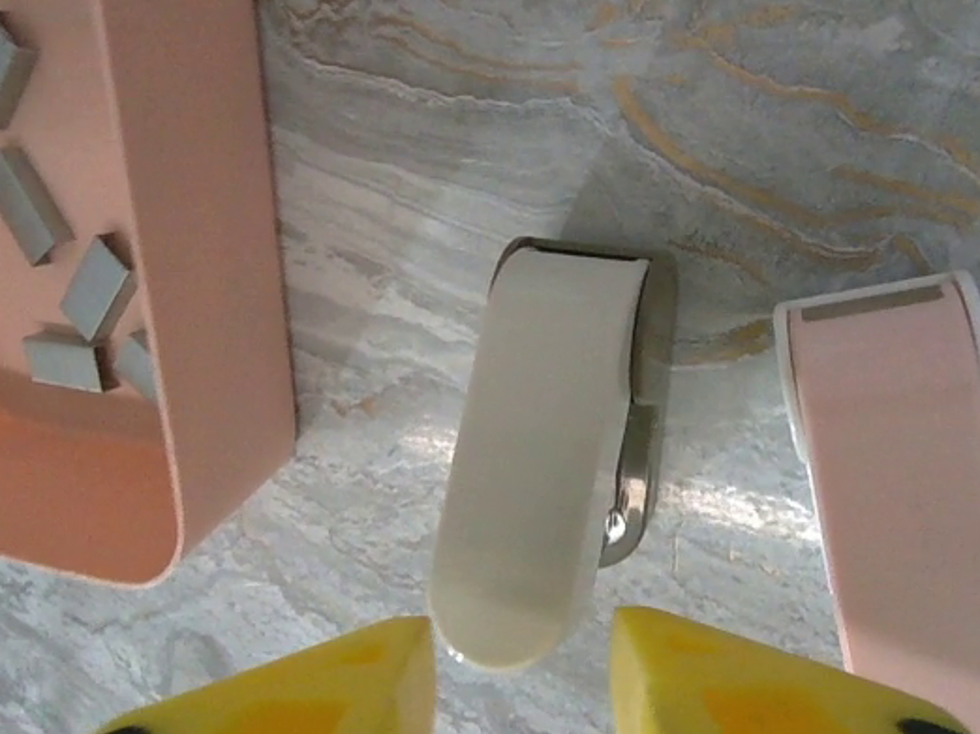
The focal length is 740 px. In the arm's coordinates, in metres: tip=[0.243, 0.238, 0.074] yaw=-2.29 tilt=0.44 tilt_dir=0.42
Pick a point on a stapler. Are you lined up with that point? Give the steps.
Stapler: pixel (541, 443)
Where the gripper would land: (546, 611)
Offset right in the image ~ -0.005 m
Offset up in the image ~ 0.021 m
Image right, in the arm's axes = (cos(yaw), sin(yaw)) = (cos(-2.29), sin(-2.29)) = (-0.659, -0.752)
Image up, in the arm's axes = (-sin(yaw), cos(yaw)) = (0.752, -0.659)
Move = offset right * image right + offset up * image up = -0.005 * (-0.659, -0.752) + 0.021 * (0.752, -0.659) = (0.019, -0.010) m
New position = tip + move = (0.243, 0.238) + (0.019, -0.010) = (0.262, 0.228) m
Distance to move = sqrt(0.019**2 + (-0.010)**2) = 0.021 m
Lined up (within 0.02 m)? 0.021 >= 0.02, so no
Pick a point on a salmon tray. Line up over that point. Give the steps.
Salmon tray: pixel (213, 199)
Where the gripper would land: (546, 611)
Offset right in the image ~ -0.076 m
Offset up in the image ~ 0.055 m
Image right, in the arm's axes = (cos(yaw), sin(yaw)) = (cos(-2.29), sin(-2.29)) = (-0.659, -0.752)
Image up, in the arm's axes = (-sin(yaw), cos(yaw)) = (0.752, -0.659)
Move = offset right * image right + offset up * image up = -0.076 * (-0.659, -0.752) + 0.055 * (0.752, -0.659) = (0.091, 0.021) m
New position = tip + move = (0.243, 0.238) + (0.091, 0.021) = (0.334, 0.259) m
Distance to move = sqrt(0.091**2 + 0.021**2) = 0.093 m
Lined up before moving (within 0.02 m)? 0.093 >= 0.02, so no
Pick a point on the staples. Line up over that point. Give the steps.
Staples: pixel (21, 203)
Where the gripper would land: (546, 611)
Offset right in the image ~ -0.152 m
Offset up in the image ~ 0.054 m
Image right, in the arm's axes = (cos(yaw), sin(yaw)) = (cos(-2.29), sin(-2.29)) = (-0.659, -0.752)
Image up, in the arm's axes = (-sin(yaw), cos(yaw)) = (0.752, -0.659)
Move = offset right * image right + offset up * image up = -0.152 * (-0.659, -0.752) + 0.054 * (0.752, -0.659) = (0.141, 0.079) m
New position = tip + move = (0.243, 0.238) + (0.141, 0.079) = (0.384, 0.317) m
Distance to move = sqrt(0.141**2 + 0.079**2) = 0.162 m
Lined up before moving (within 0.02 m)? 0.162 >= 0.02, so no
